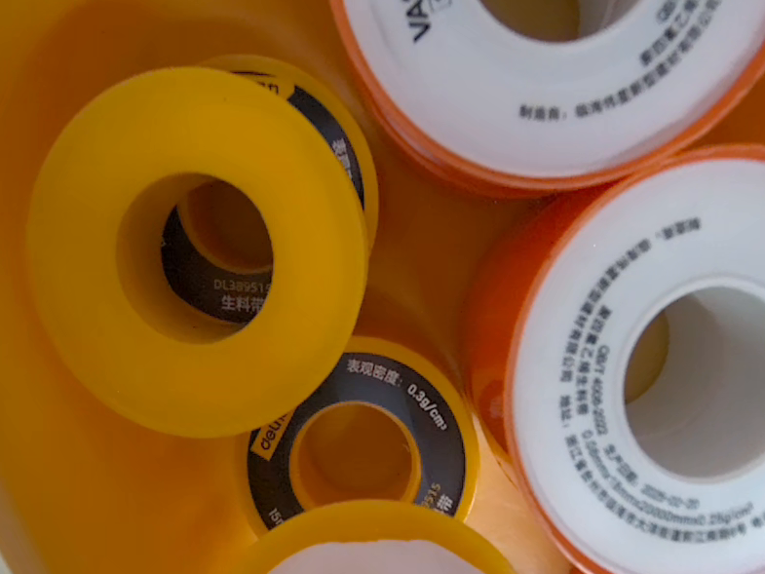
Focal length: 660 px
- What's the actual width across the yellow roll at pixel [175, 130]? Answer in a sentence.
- The breadth of the yellow roll at pixel [175, 130] is about 5.5 cm.
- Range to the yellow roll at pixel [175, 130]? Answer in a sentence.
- From the viewpoint of this photo, the yellow roll at pixel [175, 130] is 10.4 cm away.
